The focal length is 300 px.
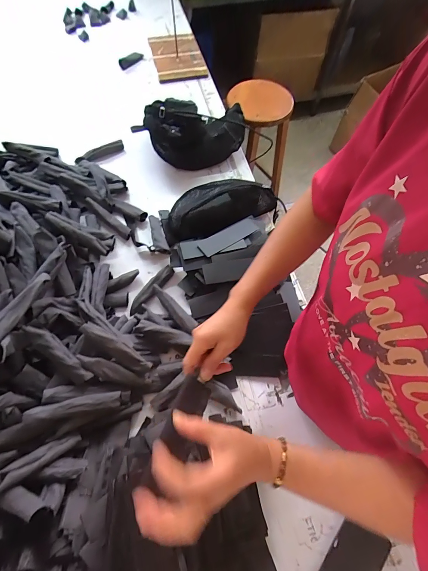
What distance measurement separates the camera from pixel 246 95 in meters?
1.288

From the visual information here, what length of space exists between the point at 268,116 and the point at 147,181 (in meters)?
0.743

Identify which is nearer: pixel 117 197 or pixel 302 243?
pixel 302 243

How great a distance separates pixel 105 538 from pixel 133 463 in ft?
0.328

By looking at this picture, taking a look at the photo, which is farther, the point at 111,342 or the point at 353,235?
the point at 111,342

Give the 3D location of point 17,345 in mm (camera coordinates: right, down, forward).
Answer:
(-350, 107, 534)

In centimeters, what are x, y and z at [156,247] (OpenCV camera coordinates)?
(-14.0, -9.1, 72.4)

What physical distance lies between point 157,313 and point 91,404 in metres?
0.239

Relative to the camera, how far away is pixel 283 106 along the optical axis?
4.276 ft

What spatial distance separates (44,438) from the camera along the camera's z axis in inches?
19.98

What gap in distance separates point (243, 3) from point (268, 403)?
65.09 inches

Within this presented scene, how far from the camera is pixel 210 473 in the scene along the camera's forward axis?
1.029ft

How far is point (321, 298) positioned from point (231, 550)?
0.436 meters

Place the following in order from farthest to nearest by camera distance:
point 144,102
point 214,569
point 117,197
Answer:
point 144,102 → point 117,197 → point 214,569

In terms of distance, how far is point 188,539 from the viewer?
29.4 cm

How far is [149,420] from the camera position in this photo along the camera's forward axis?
0.592 metres

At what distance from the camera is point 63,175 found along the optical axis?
0.801 metres

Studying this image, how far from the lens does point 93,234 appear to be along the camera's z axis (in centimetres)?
72.6

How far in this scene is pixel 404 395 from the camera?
10.08 inches

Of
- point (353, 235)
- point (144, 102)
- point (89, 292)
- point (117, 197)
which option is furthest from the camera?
point (144, 102)

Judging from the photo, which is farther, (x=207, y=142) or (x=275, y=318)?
(x=207, y=142)

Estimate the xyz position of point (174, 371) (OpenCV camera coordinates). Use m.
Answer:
(-0.081, 0.175, 0.607)

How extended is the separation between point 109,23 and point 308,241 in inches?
55.35
